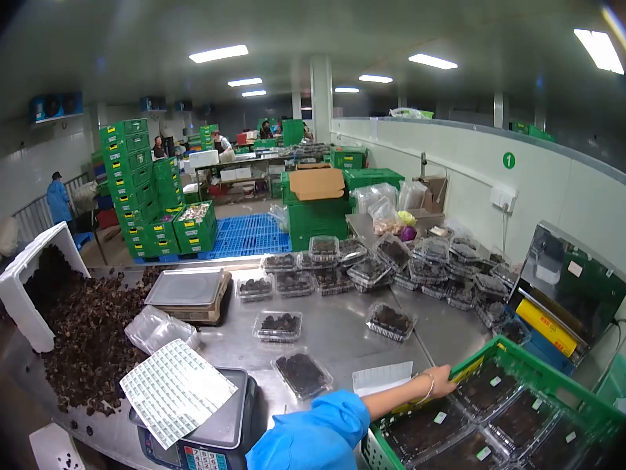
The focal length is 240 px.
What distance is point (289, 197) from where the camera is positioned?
2.428 metres

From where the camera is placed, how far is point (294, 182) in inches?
91.92

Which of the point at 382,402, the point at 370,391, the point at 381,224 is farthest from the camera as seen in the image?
the point at 381,224

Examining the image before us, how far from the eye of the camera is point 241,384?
517 mm

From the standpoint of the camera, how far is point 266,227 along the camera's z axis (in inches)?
137.56

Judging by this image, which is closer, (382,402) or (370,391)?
(382,402)

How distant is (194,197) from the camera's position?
17.049ft

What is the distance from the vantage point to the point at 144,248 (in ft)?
8.459

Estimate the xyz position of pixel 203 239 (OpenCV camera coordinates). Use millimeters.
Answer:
(-1353, 56, 2746)

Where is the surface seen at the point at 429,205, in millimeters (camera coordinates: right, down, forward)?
(968, -240, 1816)

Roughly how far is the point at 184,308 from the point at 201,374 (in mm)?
387

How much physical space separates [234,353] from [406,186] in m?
1.784

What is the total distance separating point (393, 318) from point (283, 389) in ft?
1.530

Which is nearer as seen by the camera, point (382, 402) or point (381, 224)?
point (382, 402)

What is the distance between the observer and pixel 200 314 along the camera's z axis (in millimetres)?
846

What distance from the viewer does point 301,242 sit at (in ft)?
8.749

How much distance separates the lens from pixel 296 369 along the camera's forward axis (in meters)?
0.657

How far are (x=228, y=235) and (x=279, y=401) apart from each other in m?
2.911

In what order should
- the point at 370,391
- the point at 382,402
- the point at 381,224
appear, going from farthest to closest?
the point at 381,224 > the point at 370,391 > the point at 382,402

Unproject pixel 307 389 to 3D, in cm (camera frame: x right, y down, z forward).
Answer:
(-1.6, 44.9, 59.6)

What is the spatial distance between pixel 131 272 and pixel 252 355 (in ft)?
3.332

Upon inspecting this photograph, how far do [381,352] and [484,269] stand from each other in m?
0.771
